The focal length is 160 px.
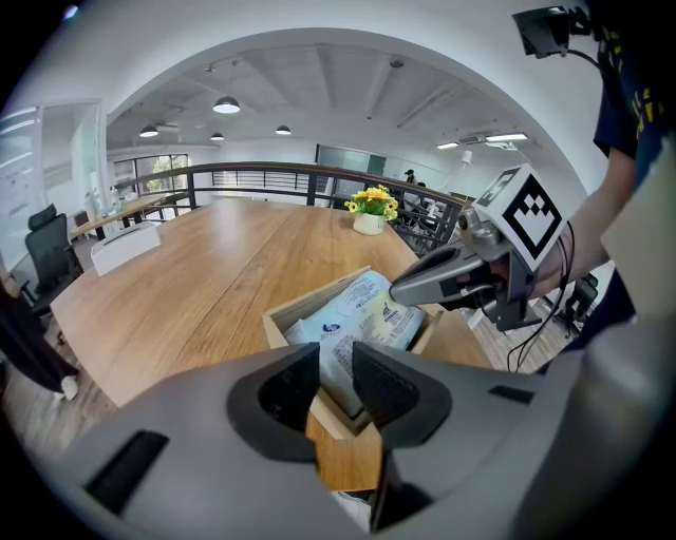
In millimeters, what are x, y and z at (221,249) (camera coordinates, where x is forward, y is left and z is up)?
(354, 297, 46)

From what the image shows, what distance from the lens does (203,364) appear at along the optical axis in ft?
0.460

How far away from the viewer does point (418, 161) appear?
485.7 cm

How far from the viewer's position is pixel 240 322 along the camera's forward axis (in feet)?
0.667

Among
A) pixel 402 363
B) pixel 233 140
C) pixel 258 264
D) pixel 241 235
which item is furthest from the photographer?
pixel 233 140

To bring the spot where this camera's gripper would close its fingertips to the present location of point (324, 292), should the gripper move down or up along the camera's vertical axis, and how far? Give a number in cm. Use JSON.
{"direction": "up", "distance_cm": 2.6}

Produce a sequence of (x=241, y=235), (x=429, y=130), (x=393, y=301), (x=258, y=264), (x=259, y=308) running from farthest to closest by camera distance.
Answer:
1. (x=429, y=130)
2. (x=241, y=235)
3. (x=258, y=264)
4. (x=259, y=308)
5. (x=393, y=301)

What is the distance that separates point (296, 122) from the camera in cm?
428.2

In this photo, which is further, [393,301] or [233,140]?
[233,140]

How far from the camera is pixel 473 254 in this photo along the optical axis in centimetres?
12.6

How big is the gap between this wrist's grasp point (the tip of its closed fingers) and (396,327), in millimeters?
65

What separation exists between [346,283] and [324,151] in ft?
21.826

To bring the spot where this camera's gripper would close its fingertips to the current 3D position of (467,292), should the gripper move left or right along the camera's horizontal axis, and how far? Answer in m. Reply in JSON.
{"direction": "right", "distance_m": 0.118}

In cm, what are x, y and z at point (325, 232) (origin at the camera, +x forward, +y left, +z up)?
(54.3, 4.2, 12.1)

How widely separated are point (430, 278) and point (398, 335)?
0.210 ft

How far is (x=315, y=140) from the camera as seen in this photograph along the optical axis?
4.813 meters

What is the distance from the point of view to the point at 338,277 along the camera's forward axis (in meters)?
0.332

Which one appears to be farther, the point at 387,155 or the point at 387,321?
the point at 387,155

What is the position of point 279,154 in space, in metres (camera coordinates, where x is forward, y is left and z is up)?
(5.097, 2.208, 4.273)

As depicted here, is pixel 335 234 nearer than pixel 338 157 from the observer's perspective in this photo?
Yes

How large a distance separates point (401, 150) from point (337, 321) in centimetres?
664.8

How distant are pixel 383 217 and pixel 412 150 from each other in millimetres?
6227

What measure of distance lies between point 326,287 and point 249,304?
147 millimetres

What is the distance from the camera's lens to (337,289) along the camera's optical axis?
185mm

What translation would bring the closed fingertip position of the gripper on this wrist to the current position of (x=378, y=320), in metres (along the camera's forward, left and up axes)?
(0.042, -0.032, 0.001)

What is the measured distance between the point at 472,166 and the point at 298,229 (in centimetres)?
672.1

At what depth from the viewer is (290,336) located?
0.135 metres
